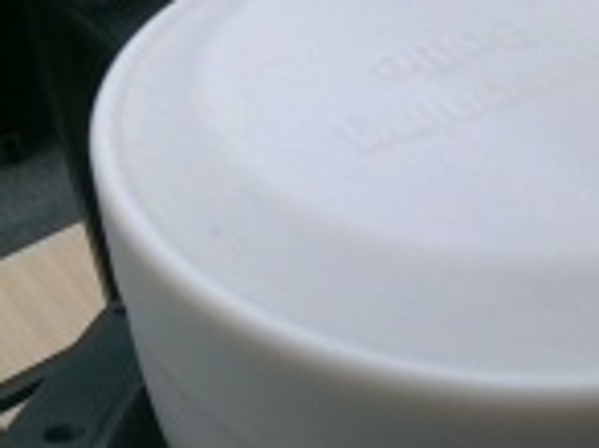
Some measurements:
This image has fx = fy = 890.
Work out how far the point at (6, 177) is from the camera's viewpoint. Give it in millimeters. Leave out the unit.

1737

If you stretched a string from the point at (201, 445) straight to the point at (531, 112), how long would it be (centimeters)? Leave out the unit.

3.4

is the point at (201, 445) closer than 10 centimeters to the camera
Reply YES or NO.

YES.

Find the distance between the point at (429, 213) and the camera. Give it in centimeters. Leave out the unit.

5.8

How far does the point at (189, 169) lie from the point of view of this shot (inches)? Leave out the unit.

2.4

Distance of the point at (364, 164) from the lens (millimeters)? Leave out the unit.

61

